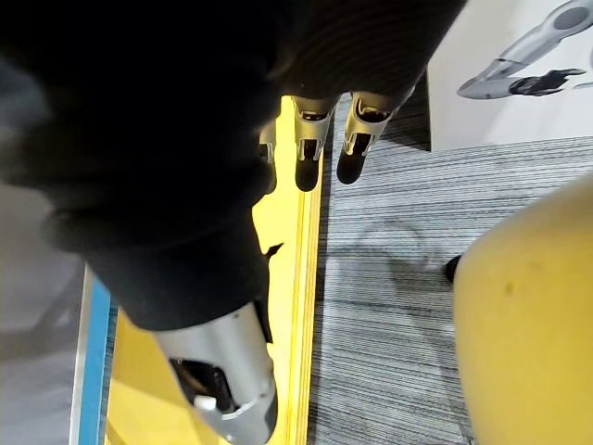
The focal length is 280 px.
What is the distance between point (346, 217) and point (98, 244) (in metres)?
0.530

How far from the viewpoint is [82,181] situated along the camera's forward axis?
47 mm

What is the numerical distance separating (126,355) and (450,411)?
601mm

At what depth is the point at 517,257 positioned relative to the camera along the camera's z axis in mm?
120

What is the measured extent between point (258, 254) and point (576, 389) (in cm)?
10.6

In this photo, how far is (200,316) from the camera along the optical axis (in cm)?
6.1

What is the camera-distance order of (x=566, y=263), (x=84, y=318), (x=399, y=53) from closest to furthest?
1. (x=399, y=53)
2. (x=566, y=263)
3. (x=84, y=318)

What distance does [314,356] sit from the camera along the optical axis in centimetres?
55.8

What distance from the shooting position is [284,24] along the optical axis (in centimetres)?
4.9

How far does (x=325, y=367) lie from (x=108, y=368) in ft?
2.219

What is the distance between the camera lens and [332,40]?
6.1cm

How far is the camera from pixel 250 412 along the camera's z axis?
0.244ft

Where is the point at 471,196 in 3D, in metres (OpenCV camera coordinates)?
(0.298, -0.061, 0.460)

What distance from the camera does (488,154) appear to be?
451mm

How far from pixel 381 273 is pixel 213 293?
0.497m

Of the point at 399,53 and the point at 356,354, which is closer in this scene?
the point at 399,53

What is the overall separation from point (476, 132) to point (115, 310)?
37.72 inches

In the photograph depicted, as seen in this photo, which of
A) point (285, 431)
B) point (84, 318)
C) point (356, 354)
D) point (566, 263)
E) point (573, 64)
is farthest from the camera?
point (84, 318)

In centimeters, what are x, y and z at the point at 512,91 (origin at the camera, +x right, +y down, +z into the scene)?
(24.8, -15.8, 30.9)

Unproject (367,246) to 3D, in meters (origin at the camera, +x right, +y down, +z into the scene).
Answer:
(0.148, 0.025, 0.533)

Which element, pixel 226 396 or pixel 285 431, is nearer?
pixel 226 396

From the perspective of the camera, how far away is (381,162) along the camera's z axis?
0.530 m
